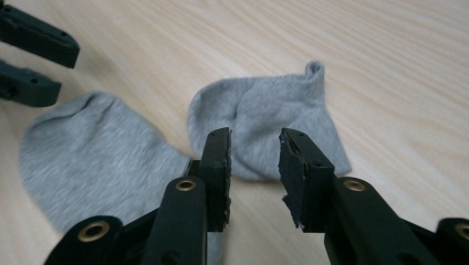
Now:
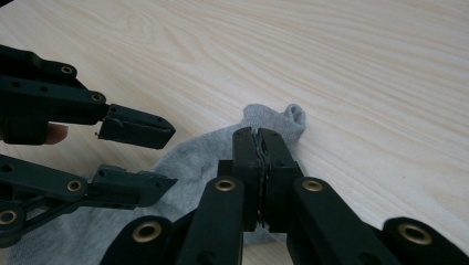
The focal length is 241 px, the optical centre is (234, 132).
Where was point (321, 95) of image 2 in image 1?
[324, 50]
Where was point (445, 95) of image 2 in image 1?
[441, 63]
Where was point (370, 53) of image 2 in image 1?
[377, 19]
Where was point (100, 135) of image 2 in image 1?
moved
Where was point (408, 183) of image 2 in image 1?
[391, 133]
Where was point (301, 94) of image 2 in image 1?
[306, 47]
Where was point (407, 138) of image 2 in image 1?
[398, 96]
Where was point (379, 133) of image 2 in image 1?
[373, 88]
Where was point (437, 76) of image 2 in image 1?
[437, 46]
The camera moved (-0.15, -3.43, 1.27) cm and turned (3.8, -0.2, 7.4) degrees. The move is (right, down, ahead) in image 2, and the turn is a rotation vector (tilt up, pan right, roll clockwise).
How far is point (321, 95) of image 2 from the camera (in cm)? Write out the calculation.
Match in image 1: (324, 50)
Lens distortion: small
Corrected for the turn = (324, 50) rotated by (-3.8, 0.2, -7.4) degrees = (313, 57)
Shift in y = 57 - 95 = -38 px
Pixels from centre = 57 - 132 = -75 px
Depth = (focal length * move down - pixels from centre * move ahead) / shift = (241 * (-3.43) - (-75) * 1.27) / (-38) = (-826.63 - (-95.25)) / (-38) = -731.38 / (-38) = 19.2 cm
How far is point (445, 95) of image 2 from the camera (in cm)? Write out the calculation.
Match in image 1: (441, 63)
Lens distortion: small
Corrected for the turn = (441, 63) rotated by (-3.8, 0.2, -7.4) degrees = (429, 54)
Shift in y = 54 - 95 = -41 px
Pixels from centre = 54 - 132 = -78 px
Depth = (focal length * move down - pixels from centre * move ahead) / shift = (241 * (-3.43) - (-78) * 1.27) / (-41) = (-826.63 - (-99.06)) / (-41) = -727.57 / (-41) = 17.7 cm
